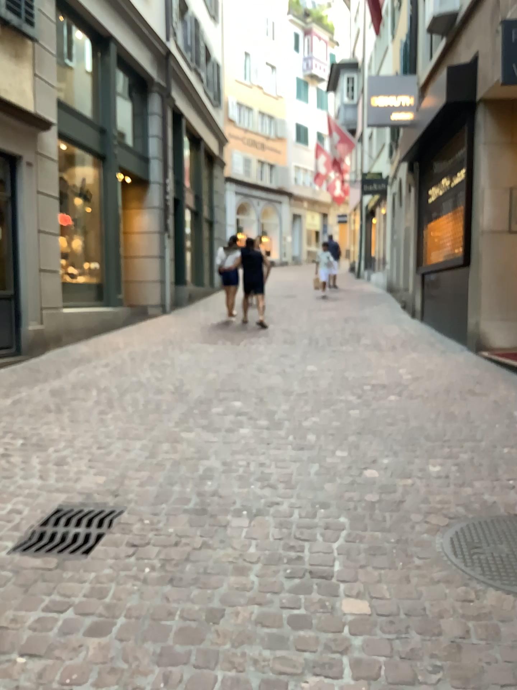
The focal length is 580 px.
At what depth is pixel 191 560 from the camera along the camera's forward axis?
241 cm

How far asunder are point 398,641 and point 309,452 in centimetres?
177

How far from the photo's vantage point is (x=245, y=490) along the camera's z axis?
3.09 m

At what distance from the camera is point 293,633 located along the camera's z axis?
1952 millimetres

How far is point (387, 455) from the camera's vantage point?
11.7ft

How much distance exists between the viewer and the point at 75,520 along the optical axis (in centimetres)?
283

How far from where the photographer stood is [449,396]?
486 cm

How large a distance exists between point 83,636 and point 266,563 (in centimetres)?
75

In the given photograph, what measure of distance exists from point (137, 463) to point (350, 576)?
1670 millimetres

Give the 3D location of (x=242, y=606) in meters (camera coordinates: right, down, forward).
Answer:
(-0.05, 0.97, 2.10)

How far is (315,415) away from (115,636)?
2.69 m

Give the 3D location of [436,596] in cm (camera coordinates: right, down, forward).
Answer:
(65, 94, 213)

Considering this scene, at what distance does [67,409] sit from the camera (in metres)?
4.61

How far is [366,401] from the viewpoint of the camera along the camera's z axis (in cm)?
478

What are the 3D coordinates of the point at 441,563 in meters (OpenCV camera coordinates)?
(0.74, 0.91, 2.35)

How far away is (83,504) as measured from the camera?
9.85ft

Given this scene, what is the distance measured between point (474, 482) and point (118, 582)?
1925 mm
